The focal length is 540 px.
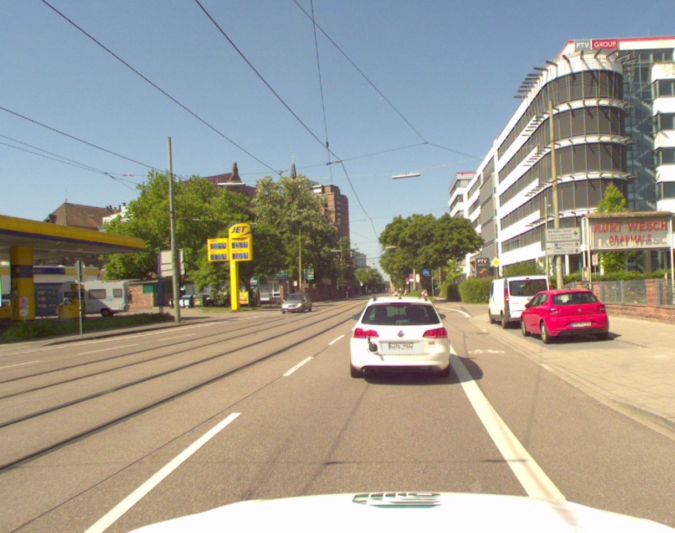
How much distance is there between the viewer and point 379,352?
8.26 meters

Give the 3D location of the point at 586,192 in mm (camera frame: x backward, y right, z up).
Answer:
(-45113, 21755, 6318)

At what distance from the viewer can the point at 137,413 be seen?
7390mm

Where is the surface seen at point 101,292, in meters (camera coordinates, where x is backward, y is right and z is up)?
(-46.00, -18.97, -2.21)

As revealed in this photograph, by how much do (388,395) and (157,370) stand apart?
19.5 ft

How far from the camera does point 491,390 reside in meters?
7.83

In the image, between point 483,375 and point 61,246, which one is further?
point 61,246

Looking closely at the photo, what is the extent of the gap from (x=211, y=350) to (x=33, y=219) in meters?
19.2

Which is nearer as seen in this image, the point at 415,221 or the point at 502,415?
the point at 502,415

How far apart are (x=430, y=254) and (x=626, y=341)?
122ft

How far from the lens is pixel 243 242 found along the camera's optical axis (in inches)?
1990

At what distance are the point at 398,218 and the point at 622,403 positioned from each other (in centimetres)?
4945

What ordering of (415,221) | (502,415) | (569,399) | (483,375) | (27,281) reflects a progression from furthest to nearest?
(415,221) > (27,281) > (483,375) > (569,399) > (502,415)

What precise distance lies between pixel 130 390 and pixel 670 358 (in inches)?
375

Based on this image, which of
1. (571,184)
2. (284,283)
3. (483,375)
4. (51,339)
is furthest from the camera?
(284,283)

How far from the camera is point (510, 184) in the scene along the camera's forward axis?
6416 centimetres

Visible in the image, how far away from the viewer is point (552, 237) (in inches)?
1171

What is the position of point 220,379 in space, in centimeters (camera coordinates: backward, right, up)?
(-964, -200, -199)

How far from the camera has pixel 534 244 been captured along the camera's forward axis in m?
53.4

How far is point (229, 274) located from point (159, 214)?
21.7 metres

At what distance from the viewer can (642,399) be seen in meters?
6.38

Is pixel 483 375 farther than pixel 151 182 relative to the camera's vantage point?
No

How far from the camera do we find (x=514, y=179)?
61.9 m
